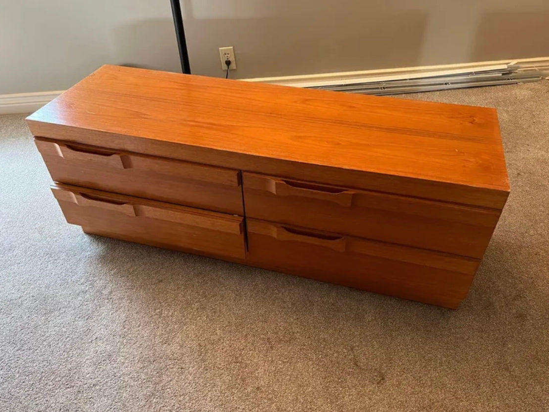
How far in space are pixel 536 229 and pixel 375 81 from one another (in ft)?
3.49

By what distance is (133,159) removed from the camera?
45.4 inches

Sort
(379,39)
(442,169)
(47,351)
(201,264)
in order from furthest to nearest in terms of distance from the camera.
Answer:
(379,39) → (201,264) → (47,351) → (442,169)

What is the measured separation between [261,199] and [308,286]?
1.14ft

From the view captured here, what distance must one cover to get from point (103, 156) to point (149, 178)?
137 mm

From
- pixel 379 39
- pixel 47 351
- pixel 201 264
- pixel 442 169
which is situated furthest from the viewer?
pixel 379 39

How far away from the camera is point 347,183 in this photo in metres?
1.01

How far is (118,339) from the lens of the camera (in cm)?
118

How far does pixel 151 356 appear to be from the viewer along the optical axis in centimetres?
114

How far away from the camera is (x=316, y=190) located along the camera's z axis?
1.04 m

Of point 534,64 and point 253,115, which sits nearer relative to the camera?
point 253,115

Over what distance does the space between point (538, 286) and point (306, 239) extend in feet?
2.43

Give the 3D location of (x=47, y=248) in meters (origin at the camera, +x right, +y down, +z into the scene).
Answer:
(-0.78, 0.15, 1.46)

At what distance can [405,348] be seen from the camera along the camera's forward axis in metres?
1.14

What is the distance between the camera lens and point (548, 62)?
2.16 m

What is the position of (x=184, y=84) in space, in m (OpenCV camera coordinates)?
(-0.28, -0.38, 1.33)

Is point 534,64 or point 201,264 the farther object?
point 534,64

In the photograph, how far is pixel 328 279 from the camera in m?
1.27

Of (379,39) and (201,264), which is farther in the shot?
(379,39)

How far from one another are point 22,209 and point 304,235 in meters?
1.14

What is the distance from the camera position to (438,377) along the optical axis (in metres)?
1.08

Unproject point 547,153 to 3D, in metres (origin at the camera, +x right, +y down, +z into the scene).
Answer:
(1.15, -0.22, 1.77)

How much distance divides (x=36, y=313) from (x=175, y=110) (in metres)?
0.73
